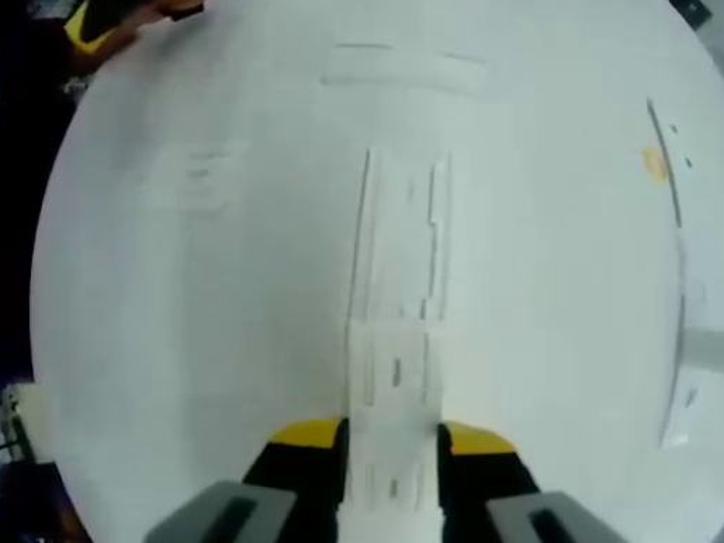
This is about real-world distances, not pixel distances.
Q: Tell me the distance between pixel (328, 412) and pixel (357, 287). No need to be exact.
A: approx 59mm
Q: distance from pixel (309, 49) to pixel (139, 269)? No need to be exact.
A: My estimate is 167mm.
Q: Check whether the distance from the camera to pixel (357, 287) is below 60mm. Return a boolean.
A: False
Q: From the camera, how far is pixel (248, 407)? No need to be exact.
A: 126mm or so.
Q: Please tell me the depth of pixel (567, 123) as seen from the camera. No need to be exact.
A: Somewhere near 131mm.
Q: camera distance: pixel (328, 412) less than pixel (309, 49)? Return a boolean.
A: True
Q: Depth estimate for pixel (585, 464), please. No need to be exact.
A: Depth: 109mm.
